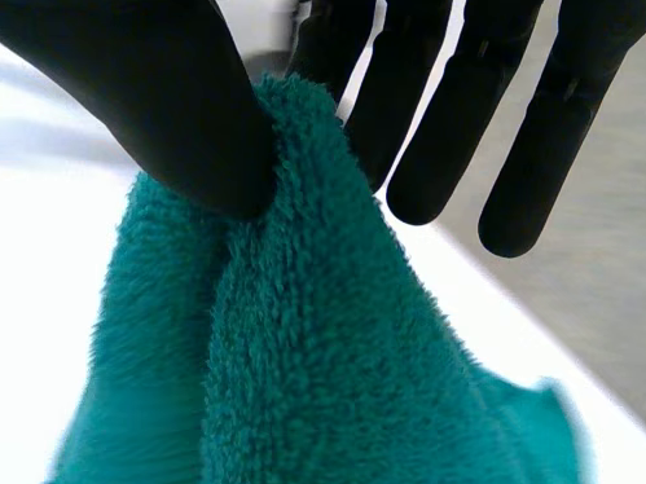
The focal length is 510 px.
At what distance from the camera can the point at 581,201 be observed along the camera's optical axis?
72.1cm

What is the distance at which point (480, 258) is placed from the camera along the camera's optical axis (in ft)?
2.746

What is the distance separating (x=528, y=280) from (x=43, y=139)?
68.8 centimetres

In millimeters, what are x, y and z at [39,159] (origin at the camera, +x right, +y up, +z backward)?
(-318, 92, -586)

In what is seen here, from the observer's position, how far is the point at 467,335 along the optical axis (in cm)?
62.7

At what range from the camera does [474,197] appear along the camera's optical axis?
872 millimetres

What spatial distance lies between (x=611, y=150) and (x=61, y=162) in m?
0.717

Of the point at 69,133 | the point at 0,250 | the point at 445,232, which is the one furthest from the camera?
the point at 445,232

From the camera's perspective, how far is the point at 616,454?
1.772 feet

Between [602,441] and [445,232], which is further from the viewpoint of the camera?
[445,232]

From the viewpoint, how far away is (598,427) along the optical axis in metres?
0.567

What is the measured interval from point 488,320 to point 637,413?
21.3 cm

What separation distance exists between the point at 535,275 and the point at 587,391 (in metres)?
0.194

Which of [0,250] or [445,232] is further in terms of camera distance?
[445,232]

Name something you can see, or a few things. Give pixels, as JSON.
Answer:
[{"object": "green cloth", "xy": [317, 425]}]

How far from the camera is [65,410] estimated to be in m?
0.372

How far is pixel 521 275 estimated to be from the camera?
778mm

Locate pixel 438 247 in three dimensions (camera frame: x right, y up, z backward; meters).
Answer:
(0.189, -0.009, -0.828)
